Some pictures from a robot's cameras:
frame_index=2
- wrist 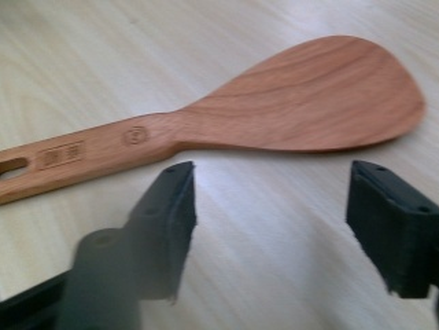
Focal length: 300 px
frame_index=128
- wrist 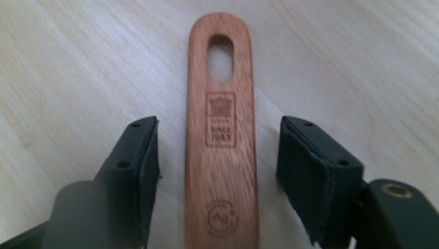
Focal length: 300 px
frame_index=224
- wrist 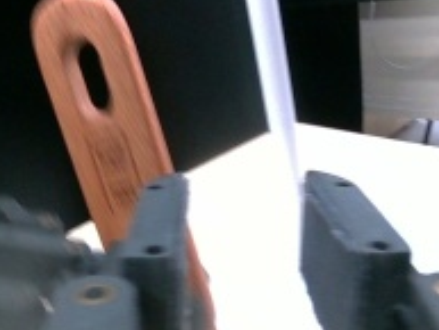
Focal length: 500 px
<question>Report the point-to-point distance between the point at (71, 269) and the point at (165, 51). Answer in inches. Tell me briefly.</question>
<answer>Approximately 35.3 inches.</answer>
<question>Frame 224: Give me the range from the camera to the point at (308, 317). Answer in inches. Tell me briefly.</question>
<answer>That's 13.9 inches.</answer>
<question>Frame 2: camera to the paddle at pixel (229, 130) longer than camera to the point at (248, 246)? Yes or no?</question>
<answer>yes</answer>
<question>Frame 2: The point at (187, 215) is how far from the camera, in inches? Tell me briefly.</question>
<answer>Depth: 3.4 inches.</answer>
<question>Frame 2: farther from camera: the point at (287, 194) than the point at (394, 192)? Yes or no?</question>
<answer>yes</answer>
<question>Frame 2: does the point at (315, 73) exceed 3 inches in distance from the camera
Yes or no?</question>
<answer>yes</answer>
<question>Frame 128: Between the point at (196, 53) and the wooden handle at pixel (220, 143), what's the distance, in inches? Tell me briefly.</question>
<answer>About 1.4 inches, straight-line.</answer>
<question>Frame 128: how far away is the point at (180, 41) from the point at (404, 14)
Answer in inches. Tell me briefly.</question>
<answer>Just about 3.8 inches.</answer>
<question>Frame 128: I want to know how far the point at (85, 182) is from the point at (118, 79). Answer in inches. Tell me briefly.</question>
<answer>Best guess: 2.4 inches.</answer>
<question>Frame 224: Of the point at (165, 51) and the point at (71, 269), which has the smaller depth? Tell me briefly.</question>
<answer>The point at (71, 269).</answer>
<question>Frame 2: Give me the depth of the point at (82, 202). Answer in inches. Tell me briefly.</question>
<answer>I'd say 5.5 inches.</answer>
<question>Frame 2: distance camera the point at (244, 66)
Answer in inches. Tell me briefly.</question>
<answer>That's 6.9 inches.</answer>
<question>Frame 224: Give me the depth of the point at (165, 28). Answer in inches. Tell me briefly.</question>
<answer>The point at (165, 28) sits about 39.6 inches away.</answer>
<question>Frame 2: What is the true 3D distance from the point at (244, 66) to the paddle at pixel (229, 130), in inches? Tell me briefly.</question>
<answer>It's about 2.0 inches.</answer>
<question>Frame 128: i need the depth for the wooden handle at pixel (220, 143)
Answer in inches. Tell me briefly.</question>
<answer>Close to 4.1 inches.</answer>
